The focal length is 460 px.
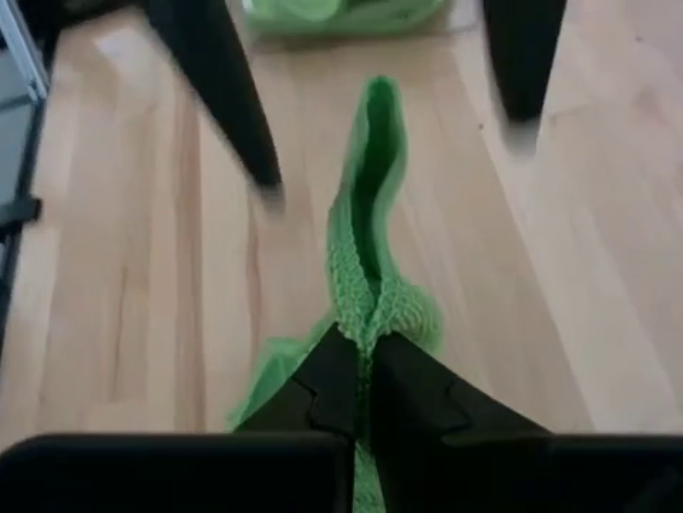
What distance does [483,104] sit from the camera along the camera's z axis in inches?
14.62

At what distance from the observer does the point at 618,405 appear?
0.269m

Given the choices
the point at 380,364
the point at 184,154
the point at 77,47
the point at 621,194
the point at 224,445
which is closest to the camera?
the point at 224,445

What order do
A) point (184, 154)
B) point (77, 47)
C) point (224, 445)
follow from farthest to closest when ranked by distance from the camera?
point (77, 47), point (184, 154), point (224, 445)

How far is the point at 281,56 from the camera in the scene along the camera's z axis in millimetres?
441

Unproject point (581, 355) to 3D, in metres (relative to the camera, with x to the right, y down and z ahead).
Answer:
(0.143, 0.059, 0.284)

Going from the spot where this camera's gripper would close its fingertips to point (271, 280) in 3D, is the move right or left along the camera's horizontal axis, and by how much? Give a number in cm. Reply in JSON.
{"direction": "left", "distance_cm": 5.7}

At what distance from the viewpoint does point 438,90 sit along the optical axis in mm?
386

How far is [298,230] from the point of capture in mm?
356

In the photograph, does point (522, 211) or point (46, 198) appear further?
point (46, 198)

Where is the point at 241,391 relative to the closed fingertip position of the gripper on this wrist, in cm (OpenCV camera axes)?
(-7.3, 7.3, 20.2)

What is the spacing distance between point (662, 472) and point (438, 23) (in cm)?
44.2

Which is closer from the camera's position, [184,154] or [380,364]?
[380,364]

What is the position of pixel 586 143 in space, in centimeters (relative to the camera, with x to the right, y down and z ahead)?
(17.5, -8.1, 34.1)

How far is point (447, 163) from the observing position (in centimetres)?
35.5

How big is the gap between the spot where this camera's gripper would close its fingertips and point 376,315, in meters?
0.014

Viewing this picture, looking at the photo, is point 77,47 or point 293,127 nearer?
point 293,127

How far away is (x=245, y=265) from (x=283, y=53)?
8.76 inches

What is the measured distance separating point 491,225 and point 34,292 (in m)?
0.378

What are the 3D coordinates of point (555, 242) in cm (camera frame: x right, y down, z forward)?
(14.1, -0.9, 31.5)

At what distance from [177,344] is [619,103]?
37.0 centimetres

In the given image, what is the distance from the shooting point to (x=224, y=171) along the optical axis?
395 millimetres

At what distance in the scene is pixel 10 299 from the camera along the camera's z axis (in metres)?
0.383

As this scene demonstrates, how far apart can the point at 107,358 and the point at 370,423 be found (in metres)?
0.314

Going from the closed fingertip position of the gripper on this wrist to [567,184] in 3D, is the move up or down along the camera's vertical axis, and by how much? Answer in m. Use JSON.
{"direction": "up", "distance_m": 0.069}

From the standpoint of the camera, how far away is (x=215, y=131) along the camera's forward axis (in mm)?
417

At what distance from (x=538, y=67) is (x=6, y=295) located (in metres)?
0.448
